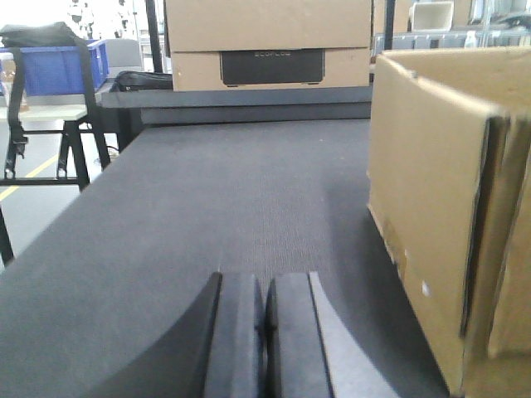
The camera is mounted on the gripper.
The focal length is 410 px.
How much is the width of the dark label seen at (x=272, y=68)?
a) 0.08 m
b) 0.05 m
a
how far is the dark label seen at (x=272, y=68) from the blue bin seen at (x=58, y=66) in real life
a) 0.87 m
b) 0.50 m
a
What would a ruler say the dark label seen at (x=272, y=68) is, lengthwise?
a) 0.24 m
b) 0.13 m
a
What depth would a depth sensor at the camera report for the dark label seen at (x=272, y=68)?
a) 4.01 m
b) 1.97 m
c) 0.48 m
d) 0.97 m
d
